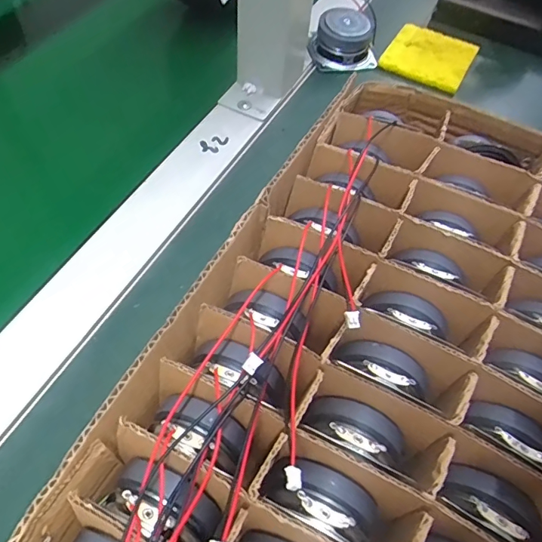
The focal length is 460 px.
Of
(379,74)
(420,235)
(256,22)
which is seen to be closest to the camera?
(420,235)

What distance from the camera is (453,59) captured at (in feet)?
1.26

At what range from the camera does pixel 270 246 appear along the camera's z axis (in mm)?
234

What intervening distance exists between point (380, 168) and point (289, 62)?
5.55 inches

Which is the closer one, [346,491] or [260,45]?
[346,491]

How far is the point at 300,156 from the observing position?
244 mm

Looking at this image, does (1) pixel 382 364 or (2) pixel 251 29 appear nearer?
(1) pixel 382 364

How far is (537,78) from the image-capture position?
1.252ft

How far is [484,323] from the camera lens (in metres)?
0.21

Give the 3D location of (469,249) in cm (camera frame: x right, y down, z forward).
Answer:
(9.6, -1.1, 22.7)

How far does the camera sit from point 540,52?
0.39 metres

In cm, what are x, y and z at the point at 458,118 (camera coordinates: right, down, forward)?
(11.5, -9.5, 28.6)

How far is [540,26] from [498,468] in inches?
14.95

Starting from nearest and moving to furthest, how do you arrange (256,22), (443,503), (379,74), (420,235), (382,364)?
(443,503) < (382,364) < (420,235) < (256,22) < (379,74)

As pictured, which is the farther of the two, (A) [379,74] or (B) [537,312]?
(A) [379,74]

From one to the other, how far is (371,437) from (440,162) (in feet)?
0.52

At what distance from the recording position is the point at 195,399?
187 mm

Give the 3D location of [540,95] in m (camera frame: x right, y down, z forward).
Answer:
(0.218, -0.143, 0.380)

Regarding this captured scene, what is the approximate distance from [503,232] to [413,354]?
0.09 metres

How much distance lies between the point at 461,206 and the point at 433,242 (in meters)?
0.03

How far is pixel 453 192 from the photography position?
9.53 inches

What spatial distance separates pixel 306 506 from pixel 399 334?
0.257ft

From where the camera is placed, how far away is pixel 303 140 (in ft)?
0.81
